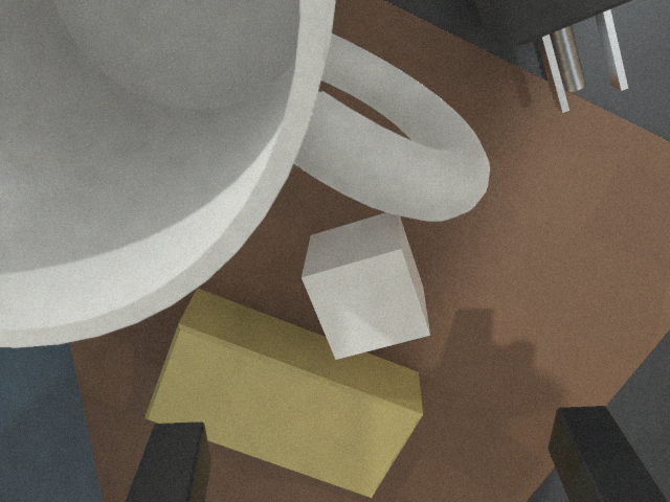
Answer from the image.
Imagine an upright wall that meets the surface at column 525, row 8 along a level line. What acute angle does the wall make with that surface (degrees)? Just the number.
88

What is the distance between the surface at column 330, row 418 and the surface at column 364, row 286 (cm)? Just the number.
4.7

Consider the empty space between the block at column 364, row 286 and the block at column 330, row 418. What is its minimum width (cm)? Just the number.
1.0

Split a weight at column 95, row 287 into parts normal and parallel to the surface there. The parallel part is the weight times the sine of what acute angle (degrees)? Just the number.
89

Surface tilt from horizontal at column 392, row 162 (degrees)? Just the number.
27

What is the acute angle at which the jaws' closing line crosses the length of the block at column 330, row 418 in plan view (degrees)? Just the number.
24

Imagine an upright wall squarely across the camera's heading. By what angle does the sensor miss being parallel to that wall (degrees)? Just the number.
64

